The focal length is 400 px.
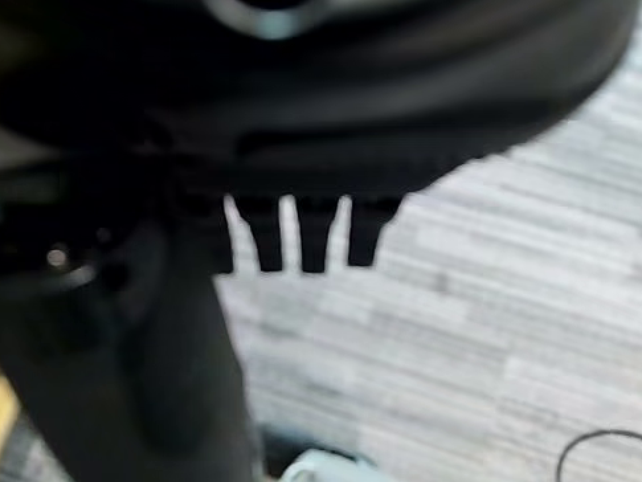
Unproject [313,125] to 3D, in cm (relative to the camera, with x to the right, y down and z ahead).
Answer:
(-0.1, -1.6, 5.7)

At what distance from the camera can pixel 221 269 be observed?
79 millimetres

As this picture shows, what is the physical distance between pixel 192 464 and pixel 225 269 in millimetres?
38

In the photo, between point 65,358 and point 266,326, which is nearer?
point 65,358

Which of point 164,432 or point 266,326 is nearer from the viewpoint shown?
point 164,432

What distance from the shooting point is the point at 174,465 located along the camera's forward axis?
0.070 m

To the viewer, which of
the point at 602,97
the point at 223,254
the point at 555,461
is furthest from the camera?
the point at 602,97

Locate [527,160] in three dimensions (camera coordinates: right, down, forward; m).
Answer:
(0.326, -0.124, 0.651)

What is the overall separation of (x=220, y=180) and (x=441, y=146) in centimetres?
3.5

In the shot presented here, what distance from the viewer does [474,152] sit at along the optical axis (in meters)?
0.066

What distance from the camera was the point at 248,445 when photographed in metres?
0.085

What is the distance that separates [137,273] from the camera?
0.198 feet

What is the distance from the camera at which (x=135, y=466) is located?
68 millimetres

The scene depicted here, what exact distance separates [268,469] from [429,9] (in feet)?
1.781

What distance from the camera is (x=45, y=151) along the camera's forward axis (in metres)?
0.058

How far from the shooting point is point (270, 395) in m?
0.517

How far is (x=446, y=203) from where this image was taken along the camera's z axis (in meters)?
0.624

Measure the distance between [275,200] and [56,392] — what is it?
0.047 m

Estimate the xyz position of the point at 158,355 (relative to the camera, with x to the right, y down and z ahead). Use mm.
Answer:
(-27, 19, 63)

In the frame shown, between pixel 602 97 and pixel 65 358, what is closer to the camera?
pixel 65 358

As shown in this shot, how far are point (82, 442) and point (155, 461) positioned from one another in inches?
0.50

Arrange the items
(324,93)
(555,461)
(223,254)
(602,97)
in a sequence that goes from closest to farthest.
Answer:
(324,93) < (223,254) < (555,461) < (602,97)

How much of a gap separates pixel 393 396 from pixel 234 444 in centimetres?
48.3
